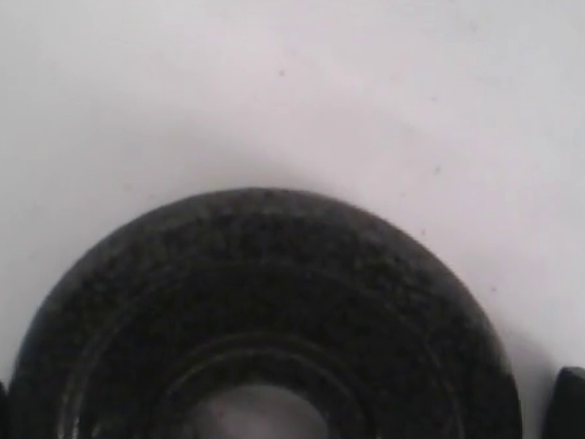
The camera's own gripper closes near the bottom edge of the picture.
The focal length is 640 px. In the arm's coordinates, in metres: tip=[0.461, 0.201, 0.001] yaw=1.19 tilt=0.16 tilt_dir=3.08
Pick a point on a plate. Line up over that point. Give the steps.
Plate: at (393, 353)
Spot straight below the gripper: (283, 417)
Gap right in the image ≈ 0.018 m
Gap up in the image ≈ 0.017 m
Image right, in the arm's axes = (cos(yaw), sin(yaw)) = (cos(1.19), sin(1.19)) = (0.372, 0.928)
Image up, in the arm's axes = (-sin(yaw), cos(yaw)) = (-0.928, 0.372)
Move = gap right × image right + gap up × image up = 0.018 × (0.372, 0.928) + 0.017 × (-0.928, 0.372) = (-0.009, 0.023) m
Goal = tip + move = (0.461, 0.201) + (-0.009, 0.023) = (0.452, 0.224) m
Length of the move = √((-0.009)² + 0.023²) = 0.025 m
Lined up already (within 0.02 m)? 0.025 ≥ 0.02, so no
